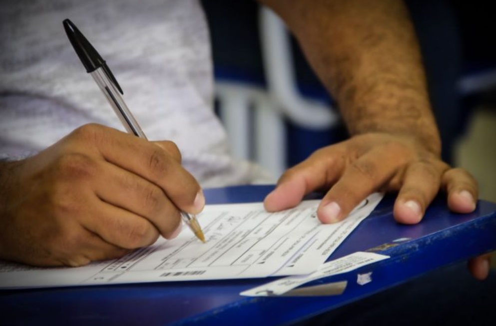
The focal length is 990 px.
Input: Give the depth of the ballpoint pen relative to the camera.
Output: 0.61m
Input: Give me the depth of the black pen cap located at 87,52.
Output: 0.60m
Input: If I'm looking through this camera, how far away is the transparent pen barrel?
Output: 0.61m
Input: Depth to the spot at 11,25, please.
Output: 0.76m
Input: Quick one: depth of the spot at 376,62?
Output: 0.89m
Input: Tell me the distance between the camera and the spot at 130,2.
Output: 0.81m
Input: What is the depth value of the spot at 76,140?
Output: 0.59m
